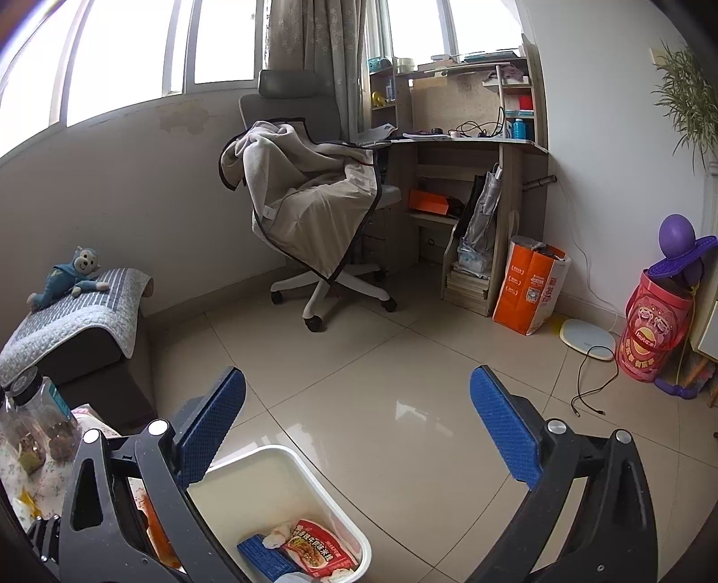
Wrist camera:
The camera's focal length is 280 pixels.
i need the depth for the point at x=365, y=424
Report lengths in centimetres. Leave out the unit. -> 66.0
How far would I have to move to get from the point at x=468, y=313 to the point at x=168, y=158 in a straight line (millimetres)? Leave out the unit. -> 1458
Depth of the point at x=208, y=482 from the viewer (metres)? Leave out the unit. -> 0.269
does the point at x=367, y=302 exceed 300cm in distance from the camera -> Nope.
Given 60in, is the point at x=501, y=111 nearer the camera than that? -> Yep.
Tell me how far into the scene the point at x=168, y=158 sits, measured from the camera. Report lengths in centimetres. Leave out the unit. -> 88.1
